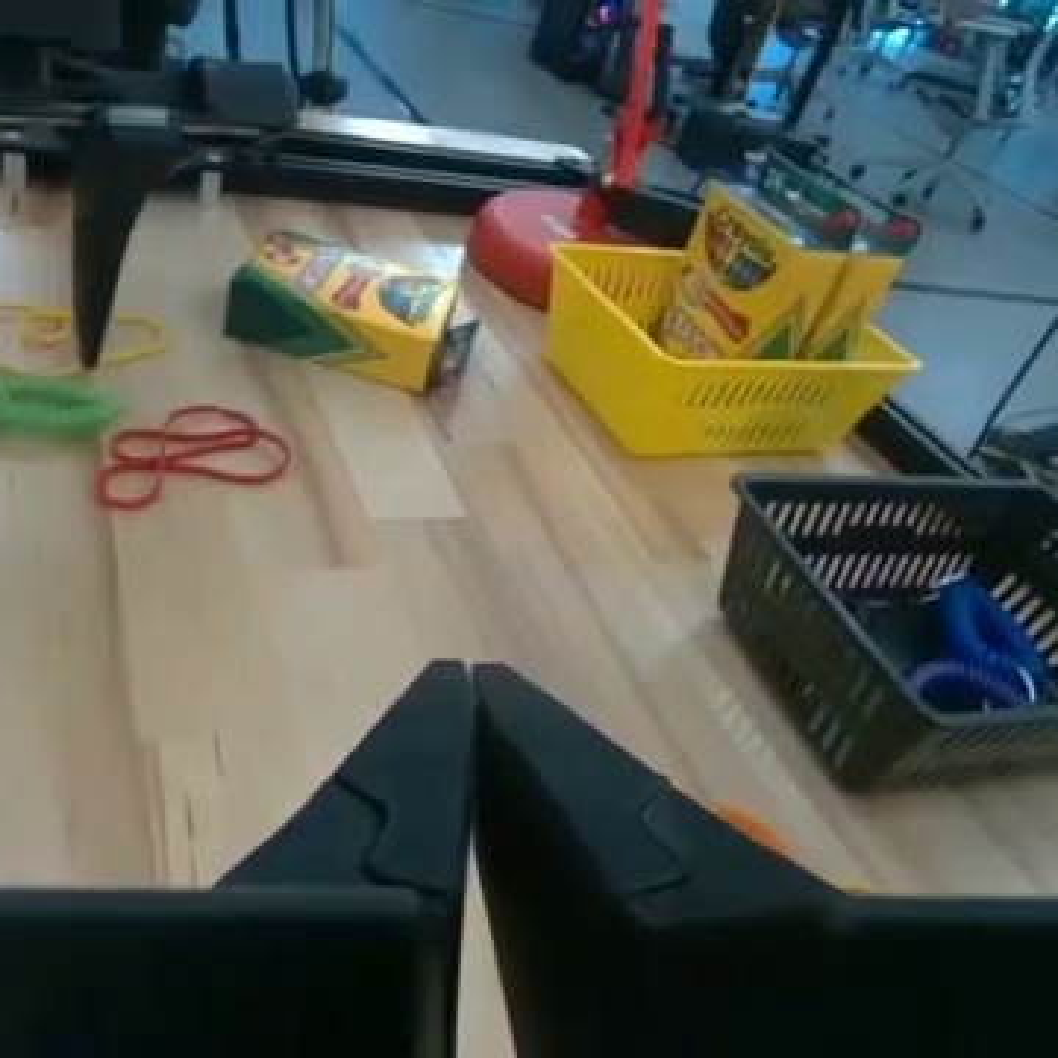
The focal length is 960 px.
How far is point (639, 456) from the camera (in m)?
0.437
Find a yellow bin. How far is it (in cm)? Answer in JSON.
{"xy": [677, 407], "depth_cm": 41.3}
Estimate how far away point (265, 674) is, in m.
0.288
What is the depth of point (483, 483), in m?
0.392
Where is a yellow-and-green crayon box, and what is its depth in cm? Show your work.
Pixel: (336, 307)
Edges: (235, 276), (469, 346)
Size in the image = √((469 − 235)² + (346 − 276)²) = 244 px
Actual size ≈ 11.7 cm
Distance = focal length × actual size / size in the image = 960 × 11.7 / 244 = 46.0 cm
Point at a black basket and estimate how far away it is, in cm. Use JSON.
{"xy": [847, 542], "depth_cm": 36.2}
